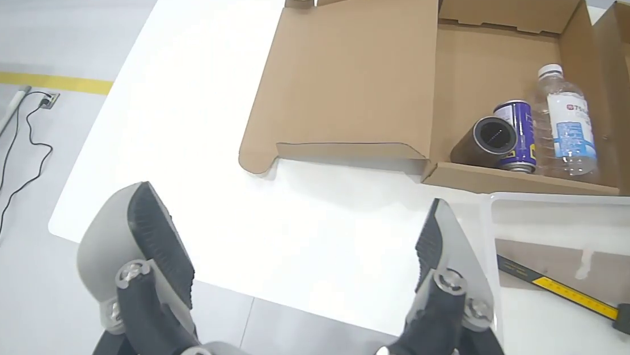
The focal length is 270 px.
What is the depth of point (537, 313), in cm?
30.6
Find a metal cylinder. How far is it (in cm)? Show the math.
Location: (490, 139)
Edge pixels: (468, 131), (499, 159)
Size in the image = √((499 − 468)² + (159 − 131)²) = 42 px
Real size ≈ 4.6 cm
Depth = focal length × real size / size in the image = 270 × 4.6 / 42 = 29.6 cm
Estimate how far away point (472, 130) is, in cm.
31.9
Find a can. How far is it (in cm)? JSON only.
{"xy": [518, 112], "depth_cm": 34.1}
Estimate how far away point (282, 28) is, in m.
0.492
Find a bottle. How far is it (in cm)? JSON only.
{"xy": [563, 130], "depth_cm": 30.8}
